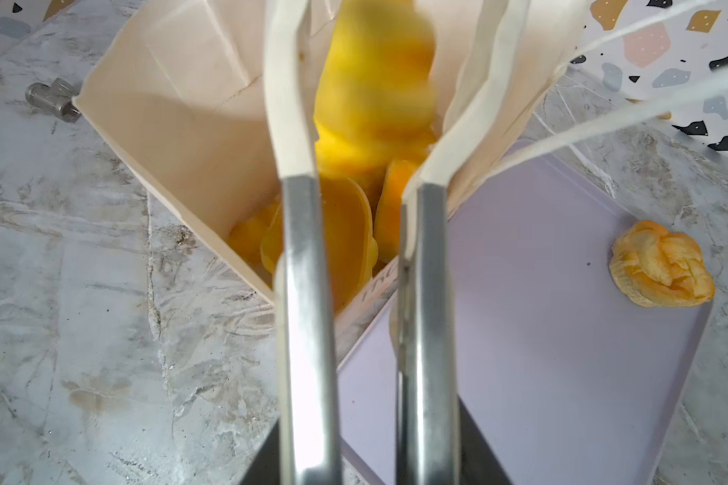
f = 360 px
To aim at the paper bag at pixel x=160, y=104, where should the TCP go, across and up or down?
a) 9.1 cm right, then 5.2 cm down
b) 9.1 cm left, then 5.2 cm down
c) 9.1 cm right, then 5.2 cm up
d) 9.1 cm left, then 5.2 cm up
d
By how much should the gripper move forward to bring its tips level with the paper bag at pixel x=160, y=104?
a) 20.4 cm
b) 9.5 cm
b
